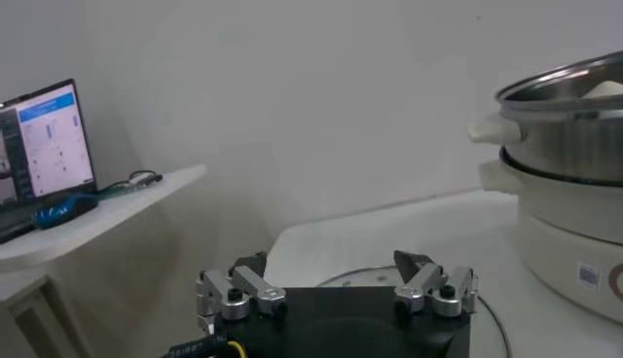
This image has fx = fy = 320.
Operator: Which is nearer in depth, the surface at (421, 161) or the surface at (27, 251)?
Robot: The surface at (27, 251).
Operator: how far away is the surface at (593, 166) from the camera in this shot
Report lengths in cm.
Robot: 25.8 cm.
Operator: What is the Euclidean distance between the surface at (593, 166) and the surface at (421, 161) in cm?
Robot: 41.3 cm.
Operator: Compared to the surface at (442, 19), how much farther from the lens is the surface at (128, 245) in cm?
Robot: 30.3 cm.
